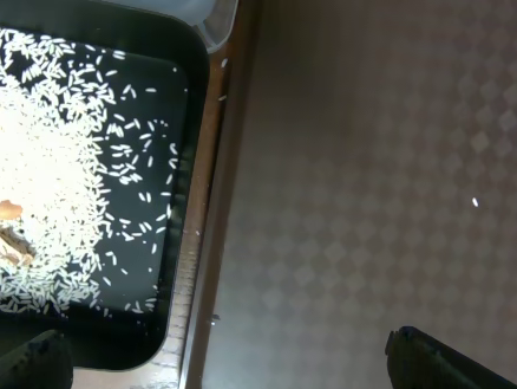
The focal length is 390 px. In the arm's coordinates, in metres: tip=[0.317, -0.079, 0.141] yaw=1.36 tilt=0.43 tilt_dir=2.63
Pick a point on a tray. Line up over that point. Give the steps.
Tray: at (115, 335)
Going straight down, the gripper lands at: (193, 256)
Offset right in the picture: about -0.048 m
Offset up in the picture: about -0.048 m
Picture right, in the arm's axes = (cos(yaw), sin(yaw)) = (cos(1.36), sin(1.36)) = (0.209, 0.978)
Picture up, in the arm's axes = (-sin(yaw), cos(yaw)) = (-0.978, 0.209)
Move = offset right * picture right + offset up * picture up = -0.048 * (0.209, 0.978) + (-0.048) * (-0.978, 0.209) = (0.037, -0.057) m
Target = tip + move = (0.317, -0.079) + (0.037, -0.057) = (0.354, -0.136) m
Distance to move = sqrt(0.037^2 + (-0.057)^2) = 0.068 m
Already lined up (within 0.02 m)? 0.068 >= 0.02, so no
